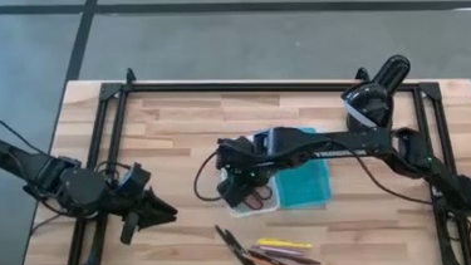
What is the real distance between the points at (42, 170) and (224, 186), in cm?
35.6
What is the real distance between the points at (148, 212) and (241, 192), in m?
0.200
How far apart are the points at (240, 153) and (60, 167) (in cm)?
34.4
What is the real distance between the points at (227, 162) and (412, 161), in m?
0.344
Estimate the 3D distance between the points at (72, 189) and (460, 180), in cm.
79.7
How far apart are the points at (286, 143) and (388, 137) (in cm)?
18.1
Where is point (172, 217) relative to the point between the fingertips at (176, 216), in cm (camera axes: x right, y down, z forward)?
-0.4, 0.0, -1.7
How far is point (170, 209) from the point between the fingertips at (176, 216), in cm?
2.1
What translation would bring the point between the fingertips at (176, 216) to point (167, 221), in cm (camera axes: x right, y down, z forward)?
-1.5, 0.7, -1.6
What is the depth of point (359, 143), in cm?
71.2
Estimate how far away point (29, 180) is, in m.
0.749
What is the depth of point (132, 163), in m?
0.813
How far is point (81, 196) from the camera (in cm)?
69.6
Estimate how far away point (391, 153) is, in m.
0.699
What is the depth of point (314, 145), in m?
0.733
